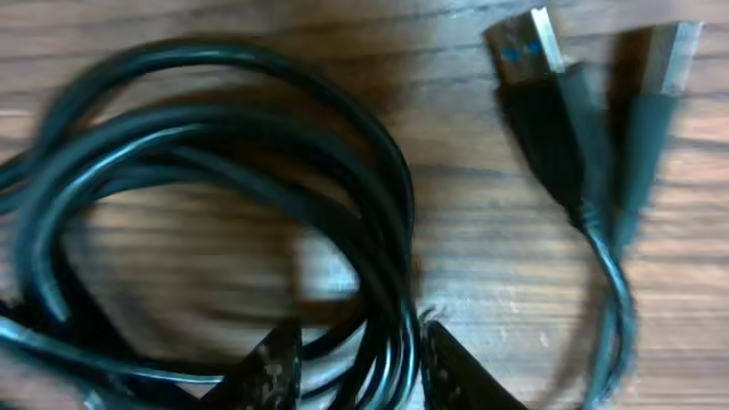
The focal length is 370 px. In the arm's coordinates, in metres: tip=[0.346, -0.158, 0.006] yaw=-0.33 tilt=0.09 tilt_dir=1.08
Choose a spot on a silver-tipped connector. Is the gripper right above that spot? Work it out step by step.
Silver-tipped connector: at (522, 35)
Spot straight below the gripper: (361, 320)
Gap right in the picture ≈ 0.034 m
Gap up in the picture ≈ 0.072 m
Picture right, in the arm's axes = (cos(yaw), sin(yaw)) = (cos(-0.33), sin(-0.33)) = (0.946, -0.324)
Picture up, in the arm's axes = (-sin(yaw), cos(yaw)) = (0.324, 0.946)
Move = gap right × picture right + gap up × picture up = 0.034 × (0.946, -0.324) + 0.072 × (0.324, 0.946) = (0.055, 0.057) m
Goal = tip + move = (0.346, -0.158) + (0.055, 0.057) = (0.401, -0.101) m
Length of the move = √(0.055² + 0.057²) = 0.079 m
Lined up (within 0.02 m)? 0.079 ≥ 0.02, so no
